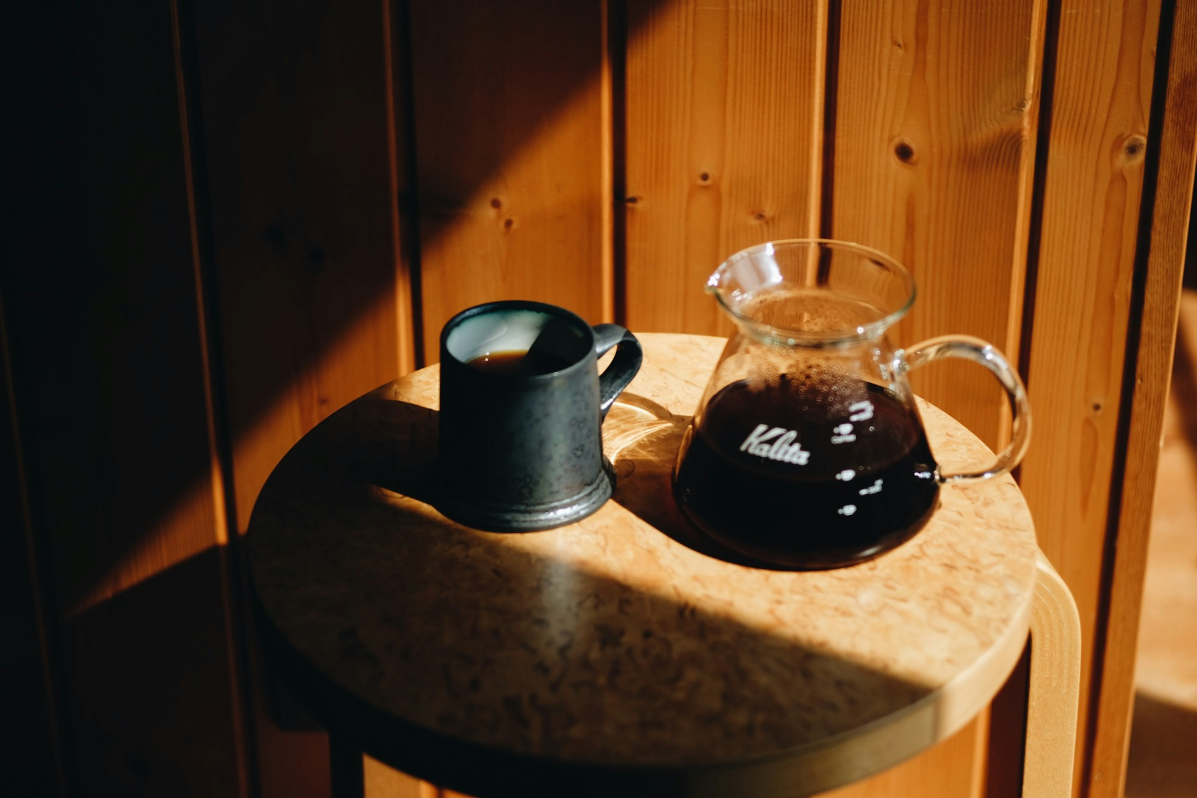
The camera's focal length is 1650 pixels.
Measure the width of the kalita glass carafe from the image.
14.5 cm

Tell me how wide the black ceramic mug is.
7.4 cm

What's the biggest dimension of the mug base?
7.7 cm

